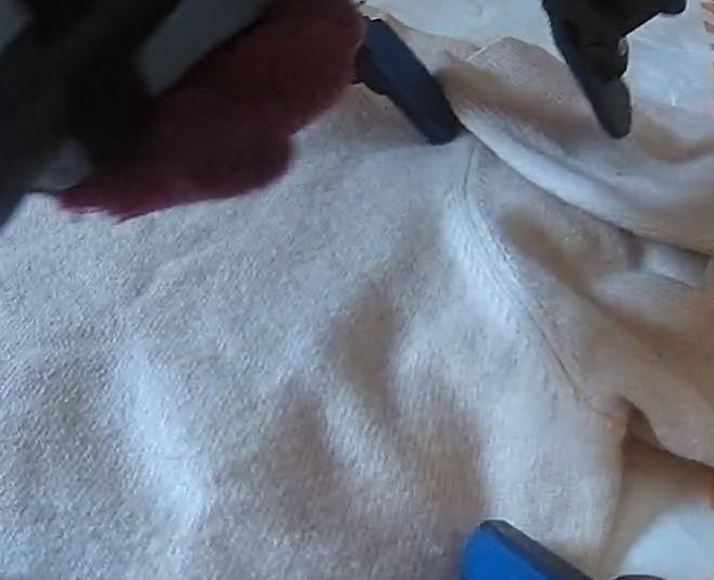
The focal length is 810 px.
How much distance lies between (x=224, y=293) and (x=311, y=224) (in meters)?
0.032

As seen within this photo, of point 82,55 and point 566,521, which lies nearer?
point 82,55

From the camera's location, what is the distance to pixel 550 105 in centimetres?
24.1

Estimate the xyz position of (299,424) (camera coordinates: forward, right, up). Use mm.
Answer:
(161, -11, -27)

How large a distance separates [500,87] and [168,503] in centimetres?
16.6

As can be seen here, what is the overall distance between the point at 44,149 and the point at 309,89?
4.6 centimetres

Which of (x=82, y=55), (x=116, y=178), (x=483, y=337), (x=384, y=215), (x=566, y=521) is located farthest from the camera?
(x=384, y=215)

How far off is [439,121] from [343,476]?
0.388 ft

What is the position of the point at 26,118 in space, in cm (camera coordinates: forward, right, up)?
(8.3, -3.6, 1.9)

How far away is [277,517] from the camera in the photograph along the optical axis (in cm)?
14.3

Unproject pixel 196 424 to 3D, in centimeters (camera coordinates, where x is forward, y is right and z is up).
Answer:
(16.1, -3.2, -2.7)

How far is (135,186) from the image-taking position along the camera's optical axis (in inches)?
4.29

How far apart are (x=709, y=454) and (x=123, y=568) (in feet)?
0.371

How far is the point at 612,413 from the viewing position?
152 millimetres

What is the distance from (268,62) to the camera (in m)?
0.116

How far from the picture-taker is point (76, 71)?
86mm

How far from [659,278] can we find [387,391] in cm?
7.1

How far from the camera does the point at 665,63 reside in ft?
1.006

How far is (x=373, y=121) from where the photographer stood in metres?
0.246

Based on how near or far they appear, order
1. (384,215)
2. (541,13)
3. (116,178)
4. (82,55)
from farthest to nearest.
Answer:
(541,13) → (384,215) → (116,178) → (82,55)

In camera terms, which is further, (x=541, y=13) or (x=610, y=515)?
(x=541, y=13)

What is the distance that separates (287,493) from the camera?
0.483 feet

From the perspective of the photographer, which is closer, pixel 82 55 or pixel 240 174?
pixel 82 55
